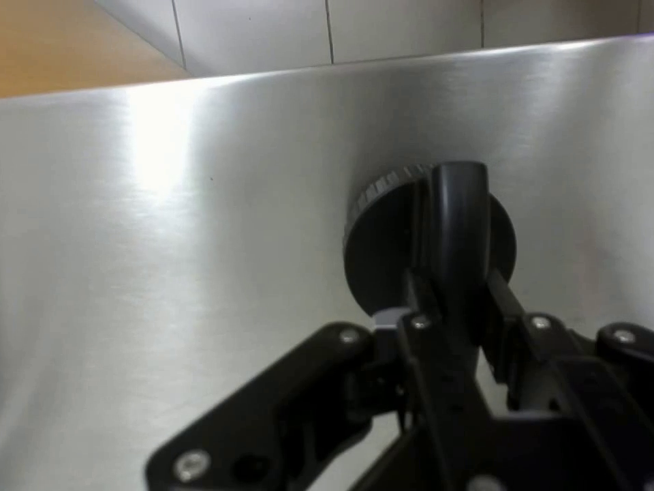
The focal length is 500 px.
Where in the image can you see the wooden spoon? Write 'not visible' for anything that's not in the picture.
not visible
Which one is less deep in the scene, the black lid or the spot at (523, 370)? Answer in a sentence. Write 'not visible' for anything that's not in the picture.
Looking at the black lid and the spot at (523, 370), the camera sits closer to the spot at (523, 370).
